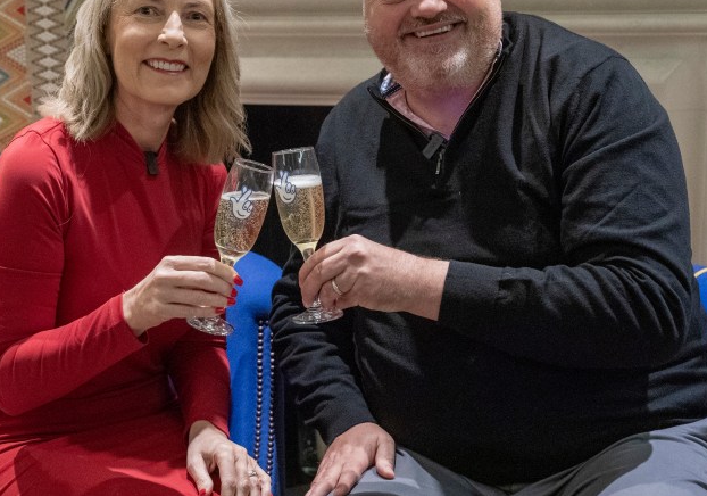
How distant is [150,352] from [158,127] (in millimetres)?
364

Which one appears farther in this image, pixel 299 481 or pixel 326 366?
pixel 299 481

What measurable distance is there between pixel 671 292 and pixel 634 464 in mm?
243

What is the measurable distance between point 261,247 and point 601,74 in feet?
4.40

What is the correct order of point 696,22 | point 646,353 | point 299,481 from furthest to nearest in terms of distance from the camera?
point 299,481, point 696,22, point 646,353

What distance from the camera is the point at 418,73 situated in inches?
65.8

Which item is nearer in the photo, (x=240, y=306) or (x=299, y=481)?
(x=240, y=306)

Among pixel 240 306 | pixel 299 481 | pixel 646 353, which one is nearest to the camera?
pixel 646 353

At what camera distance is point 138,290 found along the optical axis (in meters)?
1.42

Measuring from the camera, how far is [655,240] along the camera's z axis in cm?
148

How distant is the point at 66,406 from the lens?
159 cm

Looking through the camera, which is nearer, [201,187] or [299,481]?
[201,187]

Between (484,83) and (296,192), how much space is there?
1.38 feet

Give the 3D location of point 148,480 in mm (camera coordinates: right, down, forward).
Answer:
(-300, 340, 1512)

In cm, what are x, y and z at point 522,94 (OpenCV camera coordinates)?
(26, -24, 163)

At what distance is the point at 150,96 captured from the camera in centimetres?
158

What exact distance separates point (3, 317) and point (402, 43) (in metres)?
0.76

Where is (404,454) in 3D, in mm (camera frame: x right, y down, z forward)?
(78, 319, 1616)

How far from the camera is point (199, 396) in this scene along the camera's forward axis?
1.66 m

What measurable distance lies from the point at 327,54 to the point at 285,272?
853 mm

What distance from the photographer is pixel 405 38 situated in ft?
5.52

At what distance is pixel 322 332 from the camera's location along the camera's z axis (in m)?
1.76

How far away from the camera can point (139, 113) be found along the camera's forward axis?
1.64 meters
